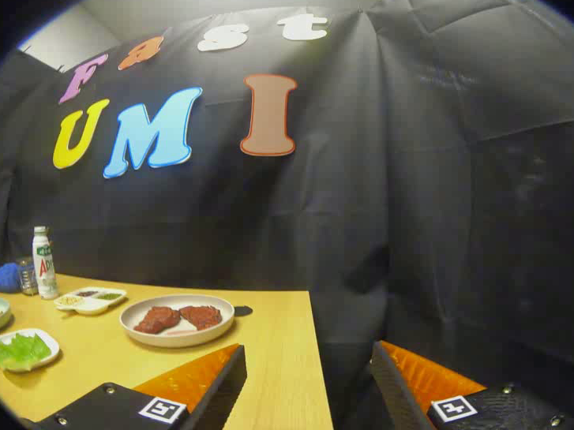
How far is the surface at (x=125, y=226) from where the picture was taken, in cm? About 66 cm.
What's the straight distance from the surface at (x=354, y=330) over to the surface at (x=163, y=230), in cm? About 59 cm.
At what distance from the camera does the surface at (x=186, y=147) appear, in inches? About 26 in.
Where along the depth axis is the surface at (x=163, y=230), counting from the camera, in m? About 0.65 m.
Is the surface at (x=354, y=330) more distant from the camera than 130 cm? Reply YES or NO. NO.
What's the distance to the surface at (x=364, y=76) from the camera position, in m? About 0.56 m.
